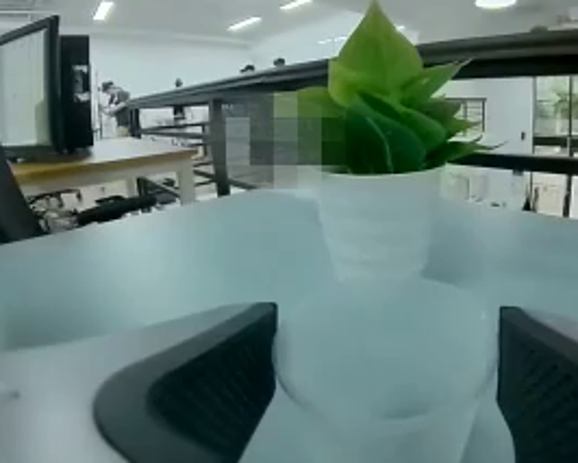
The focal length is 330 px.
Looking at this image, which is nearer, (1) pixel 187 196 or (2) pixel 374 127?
(2) pixel 374 127

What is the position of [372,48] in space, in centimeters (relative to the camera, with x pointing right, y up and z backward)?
(4.9, 11.4, -18.0)

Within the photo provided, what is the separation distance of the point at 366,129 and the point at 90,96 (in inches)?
60.32

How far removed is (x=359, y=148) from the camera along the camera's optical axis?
228 millimetres

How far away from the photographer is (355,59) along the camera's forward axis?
0.188 m

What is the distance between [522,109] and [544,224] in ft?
24.457

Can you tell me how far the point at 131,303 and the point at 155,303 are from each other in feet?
0.072

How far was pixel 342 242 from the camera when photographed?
0.813 ft

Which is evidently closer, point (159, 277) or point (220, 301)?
point (220, 301)

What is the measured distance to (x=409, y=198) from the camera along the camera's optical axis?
21.1 cm

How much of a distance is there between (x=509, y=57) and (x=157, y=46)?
24.477 feet

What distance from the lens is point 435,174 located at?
0.209 meters

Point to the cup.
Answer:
(385, 424)

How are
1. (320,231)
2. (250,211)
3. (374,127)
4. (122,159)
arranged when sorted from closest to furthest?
(374,127), (320,231), (250,211), (122,159)

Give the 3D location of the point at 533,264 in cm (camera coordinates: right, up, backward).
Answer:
(22.3, -4.2, -25.8)

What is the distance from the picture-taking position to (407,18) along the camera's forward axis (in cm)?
433.1

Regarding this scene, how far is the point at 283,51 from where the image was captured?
622.3 centimetres

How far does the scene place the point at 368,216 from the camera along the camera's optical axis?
0.727 feet
